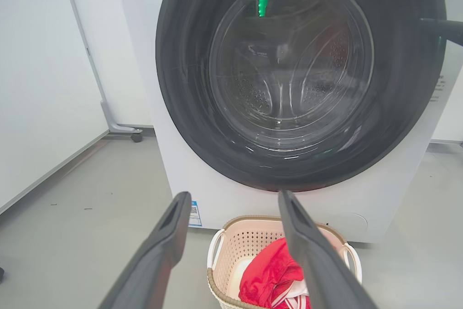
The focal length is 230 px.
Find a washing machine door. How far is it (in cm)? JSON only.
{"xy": [185, 112], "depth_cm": 45.2}
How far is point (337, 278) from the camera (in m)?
0.063
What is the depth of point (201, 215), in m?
0.644
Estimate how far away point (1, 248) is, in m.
0.661
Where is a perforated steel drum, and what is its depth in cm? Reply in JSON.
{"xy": [253, 94], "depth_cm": 48.4}
